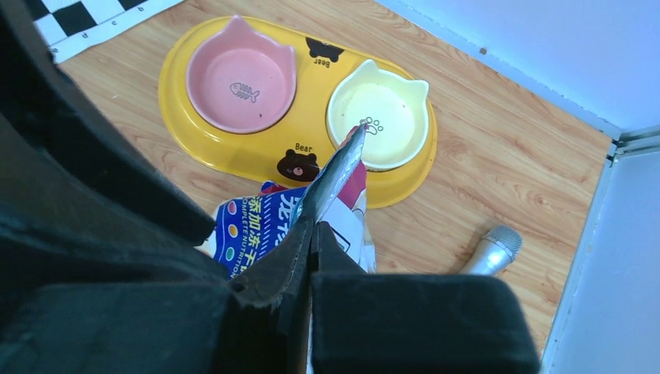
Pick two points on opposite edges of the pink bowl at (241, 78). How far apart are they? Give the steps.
Real size ≈ 12.8 cm
Edges: (194, 52), (289, 107)
Size in the image = √((289 − 194)² + (107 − 52)²) = 110 px
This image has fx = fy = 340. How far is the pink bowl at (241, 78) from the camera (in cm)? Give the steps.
Distance from the camera = focal length × real size / size in the image = 340 × 12.8 / 110 = 39.6 cm
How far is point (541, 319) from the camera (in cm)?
48.4
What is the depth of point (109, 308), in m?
0.032
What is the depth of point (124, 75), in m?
0.413
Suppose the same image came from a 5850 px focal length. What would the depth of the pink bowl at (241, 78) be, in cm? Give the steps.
Distance from the camera = focal length × real size / size in the image = 5850 × 12.8 / 110 = 680.7 cm
